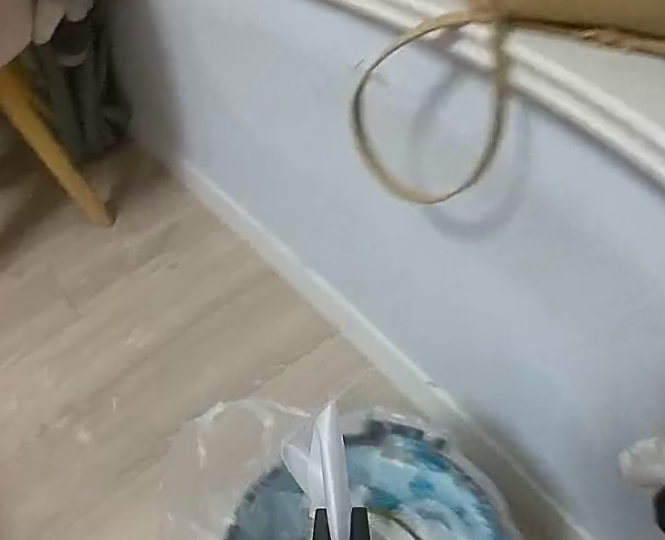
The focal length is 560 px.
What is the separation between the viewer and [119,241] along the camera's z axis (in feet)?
3.502

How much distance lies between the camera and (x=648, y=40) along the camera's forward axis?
1.240 feet

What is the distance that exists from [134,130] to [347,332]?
773 millimetres

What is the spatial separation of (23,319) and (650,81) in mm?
1031

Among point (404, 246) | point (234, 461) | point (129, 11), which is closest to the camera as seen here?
point (234, 461)

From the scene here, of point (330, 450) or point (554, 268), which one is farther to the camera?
point (554, 268)

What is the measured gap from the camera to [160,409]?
0.825 metres

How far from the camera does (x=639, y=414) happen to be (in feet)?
1.534

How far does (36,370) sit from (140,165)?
54.7 cm

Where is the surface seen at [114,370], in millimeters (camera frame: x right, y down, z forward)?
(-362, 156, 870)

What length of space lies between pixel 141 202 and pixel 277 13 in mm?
646

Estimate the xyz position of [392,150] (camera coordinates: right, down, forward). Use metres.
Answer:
(0.063, -0.129, 0.588)

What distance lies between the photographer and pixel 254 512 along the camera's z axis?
0.427 m

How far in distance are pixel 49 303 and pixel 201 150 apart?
403 millimetres

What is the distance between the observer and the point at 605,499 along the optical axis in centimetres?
56.5

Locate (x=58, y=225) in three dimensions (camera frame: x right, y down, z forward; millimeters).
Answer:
(-583, -117, 1107)

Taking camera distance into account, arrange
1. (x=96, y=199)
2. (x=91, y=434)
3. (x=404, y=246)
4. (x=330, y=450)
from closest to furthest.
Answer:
1. (x=330, y=450)
2. (x=404, y=246)
3. (x=91, y=434)
4. (x=96, y=199)

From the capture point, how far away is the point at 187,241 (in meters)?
1.060

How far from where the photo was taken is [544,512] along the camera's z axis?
67.4 cm

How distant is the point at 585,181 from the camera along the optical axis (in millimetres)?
408

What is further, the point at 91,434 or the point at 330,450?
the point at 91,434

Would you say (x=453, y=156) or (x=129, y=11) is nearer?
(x=453, y=156)

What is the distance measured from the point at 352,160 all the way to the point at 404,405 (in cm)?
38.3
